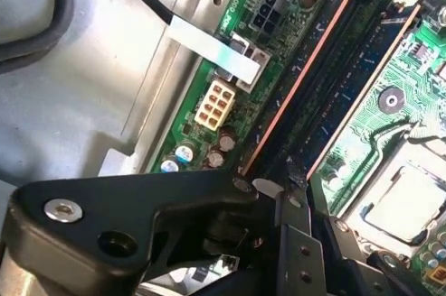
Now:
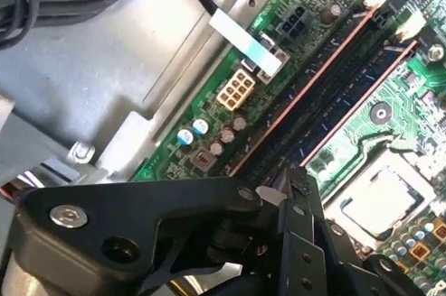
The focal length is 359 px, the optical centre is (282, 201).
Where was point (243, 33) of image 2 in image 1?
[210, 39]
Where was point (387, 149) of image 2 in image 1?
[406, 141]
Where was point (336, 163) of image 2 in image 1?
[348, 167]
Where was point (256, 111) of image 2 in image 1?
[245, 124]
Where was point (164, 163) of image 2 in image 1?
hidden
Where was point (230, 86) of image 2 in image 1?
[207, 102]
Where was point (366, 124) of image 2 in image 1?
[376, 116]
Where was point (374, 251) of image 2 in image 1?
[410, 258]
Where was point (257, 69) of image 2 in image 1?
[234, 77]
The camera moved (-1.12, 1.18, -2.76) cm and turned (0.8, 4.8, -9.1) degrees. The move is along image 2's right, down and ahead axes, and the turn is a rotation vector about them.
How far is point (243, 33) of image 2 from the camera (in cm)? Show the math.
Same point in image 1: (210, 39)
Lens distortion: small
Without the rotation = (210, 39) rotated by (-0.8, -4.8, 9.1) degrees = (206, 30)
Disparity in x = 206 - 243 = -37 px
Pixels from centre = 206 - 282 = -76 px
Depth = (focal length * move right - pixels from centre * move ahead) / disparity = (359 * (-1.12) - (-76) * (-2.76)) / (-37) = (-402.08 - 209.76) / (-37) = -611.84 / (-37) = 16.5 cm
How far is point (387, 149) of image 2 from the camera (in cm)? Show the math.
Same point in image 1: (406, 141)
Lens distortion: small
Without the rotation = (406, 141) rotated by (-0.8, -4.8, 9.1) degrees = (380, 165)
Disparity in y = 165 - 149 = 16 px
Pixels from centre = 165 - 201 = -36 px
Depth = (focal length * move down - pixels from centre * move ahead) / disparity = (359 * 1.18 - (-36) * (-2.76)) / 16 = (423.62 - 99.36) / 16 = 324.26 / 16 = 20.3 cm
